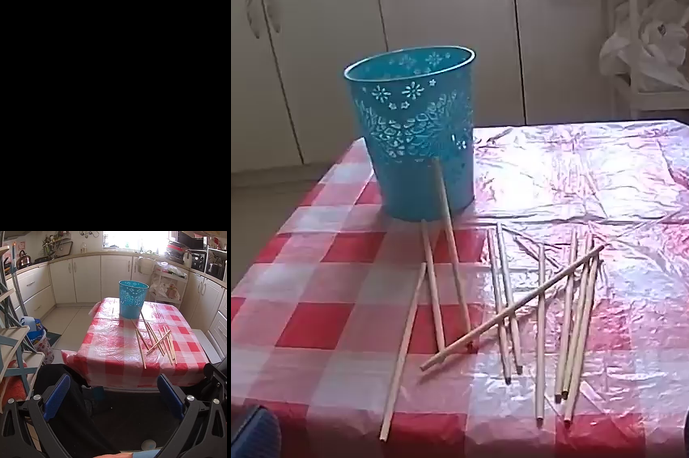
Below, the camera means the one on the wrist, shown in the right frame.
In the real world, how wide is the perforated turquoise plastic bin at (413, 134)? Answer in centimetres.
10.9 centimetres

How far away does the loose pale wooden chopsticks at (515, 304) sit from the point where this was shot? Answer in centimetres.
37.9 centimetres

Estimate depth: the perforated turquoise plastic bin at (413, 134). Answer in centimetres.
44.5 centimetres

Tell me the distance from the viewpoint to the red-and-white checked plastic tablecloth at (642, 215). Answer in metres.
0.479 metres

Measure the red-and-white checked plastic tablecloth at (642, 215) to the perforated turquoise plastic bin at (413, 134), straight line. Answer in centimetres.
23.7 centimetres

